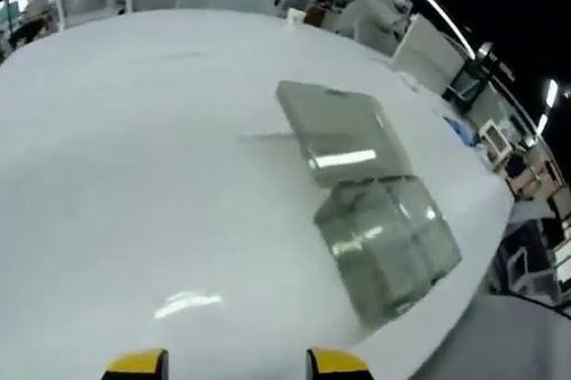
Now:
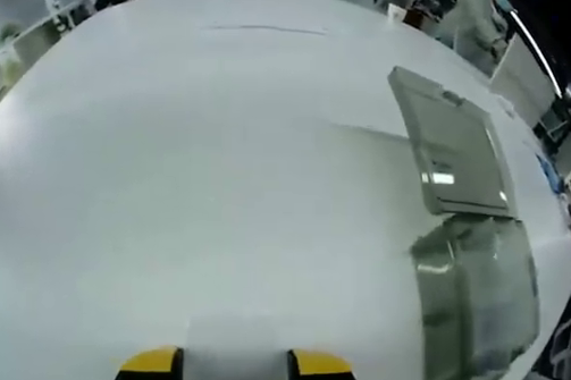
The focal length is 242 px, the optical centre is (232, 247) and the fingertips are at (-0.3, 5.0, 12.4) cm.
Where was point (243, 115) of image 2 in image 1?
[161, 145]
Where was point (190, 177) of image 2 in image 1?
[127, 207]
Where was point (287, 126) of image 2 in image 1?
[200, 149]
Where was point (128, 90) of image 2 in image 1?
[56, 134]
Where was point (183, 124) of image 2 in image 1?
[111, 161]
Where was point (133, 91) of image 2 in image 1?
[61, 135]
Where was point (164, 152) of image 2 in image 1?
[100, 189]
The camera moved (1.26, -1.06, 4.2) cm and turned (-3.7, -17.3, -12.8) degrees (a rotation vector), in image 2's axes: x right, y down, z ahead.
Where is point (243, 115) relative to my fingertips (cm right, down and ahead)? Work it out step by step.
Match in image 1: (161, 145)
Lens distortion: too large to triangulate
Depth by eye ≈ 18.3 cm
Right of the camera ≈ 0.9 cm
Down from the camera ≈ -11.2 cm
Offset = (right, down, depth) - fingertips = (0.9, -11.2, 18.3) - (-0.3, 5.0, 12.4) = (1.2, -16.2, 5.9) cm
Between the fingers? no
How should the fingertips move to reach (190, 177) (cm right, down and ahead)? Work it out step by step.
Match in image 1: (127, 207)
Lens distortion: too large to triangulate
Depth by eye ≈ 16.1 cm
Right of the camera ≈ -3.0 cm
Down from the camera ≈ -4.9 cm
Offset = (right, down, depth) - fingertips = (-3.0, -4.9, 16.1) - (-0.3, 5.0, 12.4) = (-2.7, -9.9, 3.7) cm
Between the fingers? no
